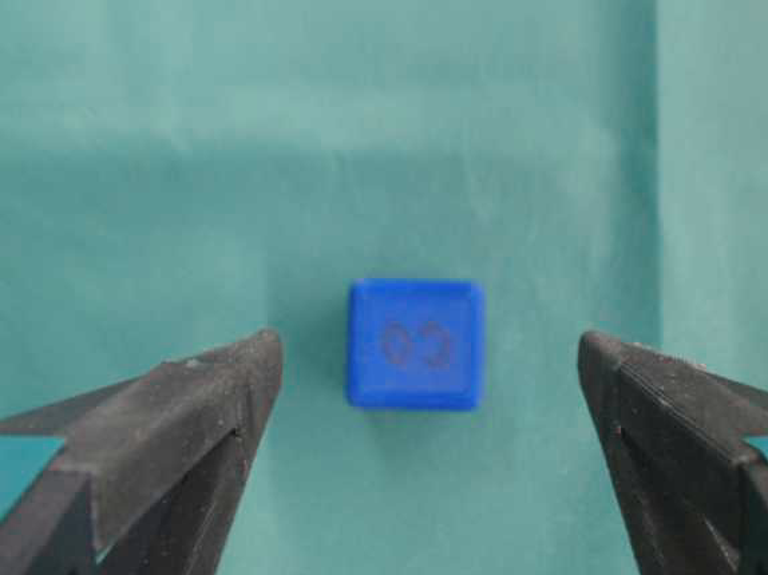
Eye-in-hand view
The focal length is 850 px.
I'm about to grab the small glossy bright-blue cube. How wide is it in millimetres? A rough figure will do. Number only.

39

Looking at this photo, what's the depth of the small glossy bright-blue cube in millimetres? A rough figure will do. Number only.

245

